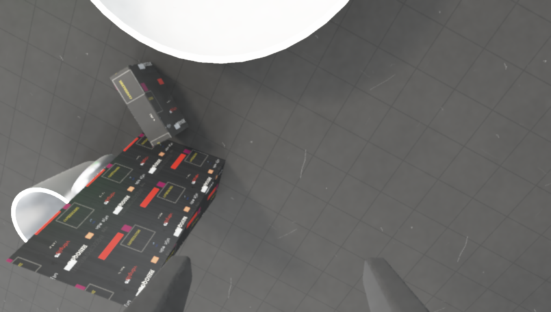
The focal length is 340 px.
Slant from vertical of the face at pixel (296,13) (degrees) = 42
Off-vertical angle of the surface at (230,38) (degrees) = 39
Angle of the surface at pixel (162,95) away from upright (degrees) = 0
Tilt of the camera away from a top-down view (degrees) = 21
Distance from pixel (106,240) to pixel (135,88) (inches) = 5
